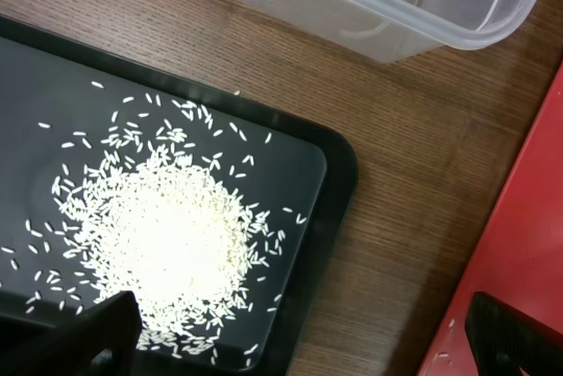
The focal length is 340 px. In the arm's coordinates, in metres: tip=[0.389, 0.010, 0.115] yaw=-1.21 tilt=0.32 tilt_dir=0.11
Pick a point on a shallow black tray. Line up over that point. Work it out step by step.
Shallow black tray: pixel (14, 125)
Where the gripper would land: (288, 213)
Error right in the picture ≈ -0.159 m
Error up in the picture ≈ 0.052 m
Picture right, in the arm's axes = (cos(yaw), sin(yaw)) = (cos(-1.21), sin(-1.21)) = (0.353, -0.936)
Picture up, in the arm's axes = (-sin(yaw), cos(yaw)) = (0.936, 0.353)
Move = error right × picture right + error up × picture up = -0.159 × (0.353, -0.936) + 0.052 × (0.936, 0.353) = (-0.007, 0.167) m
Goal = tip + move = (0.389, 0.010) + (-0.007, 0.167) = (0.382, 0.177) m
Length of the move = √((-0.007)² + 0.167²) = 0.167 m
Already lined up (within 0.02 m)? 0.167 ≥ 0.02, so no
